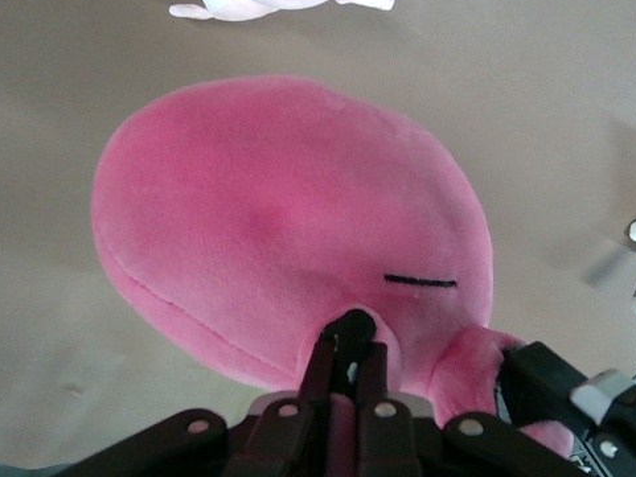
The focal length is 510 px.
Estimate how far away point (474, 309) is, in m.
0.174
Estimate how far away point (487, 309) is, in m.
0.180
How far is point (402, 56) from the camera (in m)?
0.530
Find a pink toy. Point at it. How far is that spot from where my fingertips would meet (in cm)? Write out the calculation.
Where the fingertips would meet: at (348, 390), depth ≈ 16.4 cm
Pink toy: at (266, 205), depth ≈ 16.6 cm
Ahead = object depth - fingertip depth = 16.6 - 16.4 = 0.2 cm
Right of the fingertips ≈ -2.7 cm
Down from the fingertips ≈ -6.0 cm
Straight-line distance = √(ahead² + right² + down²) = √(0.2² + (-2.7)² + (-6.0)²) = 6.6 cm
